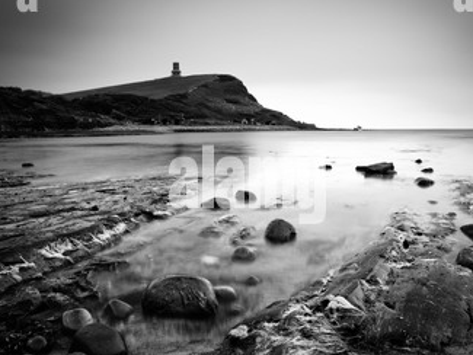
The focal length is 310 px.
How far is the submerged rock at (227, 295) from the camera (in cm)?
391.2
